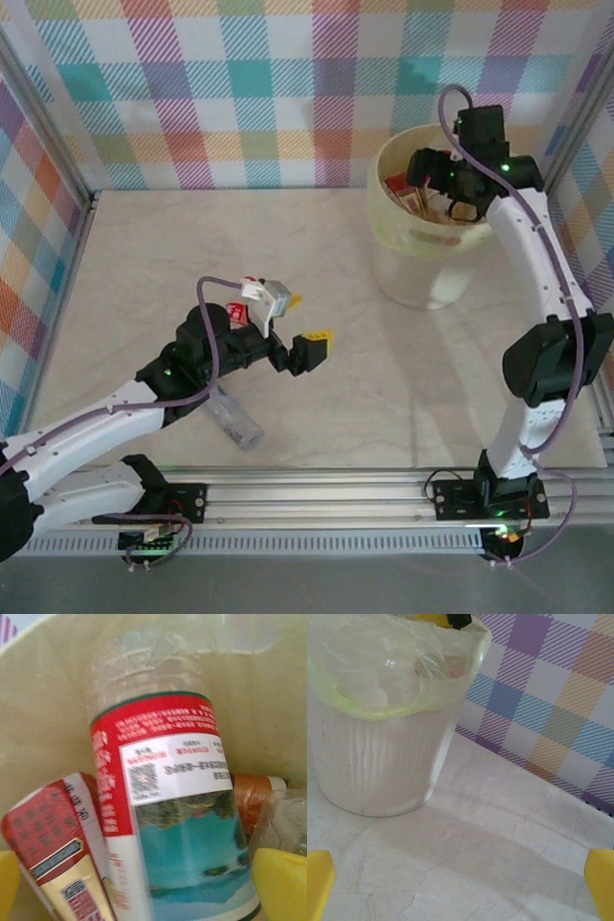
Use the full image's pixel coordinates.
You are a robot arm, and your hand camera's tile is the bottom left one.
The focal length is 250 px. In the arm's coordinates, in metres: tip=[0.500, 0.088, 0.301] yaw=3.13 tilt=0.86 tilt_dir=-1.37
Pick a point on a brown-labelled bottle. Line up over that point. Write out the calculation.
Brown-labelled bottle: pixel (252, 796)
Where the gripper would land: (135, 863)
Error right in the picture ≈ 0.074 m
Error up in the picture ≈ 0.057 m
Picture right, in the arm's axes = (cos(yaw), sin(yaw)) = (cos(3.13), sin(3.13)) = (-1.000, 0.012)
Picture up, in the arm's axes = (-sin(yaw), cos(yaw)) = (-0.012, -1.000)
Move = error right · picture right + error up · picture up = 0.074 · (-1.000, 0.012) + 0.057 · (-0.012, -1.000) = (-0.075, -0.056) m
Target = tip + move = (0.500, 0.088) + (-0.075, -0.056) = (0.425, 0.032) m
Distance to move = √((-0.075)² + (-0.056)²) = 0.094 m
Lined up already (within 0.02 m)? 0.094 ≥ 0.02, so no
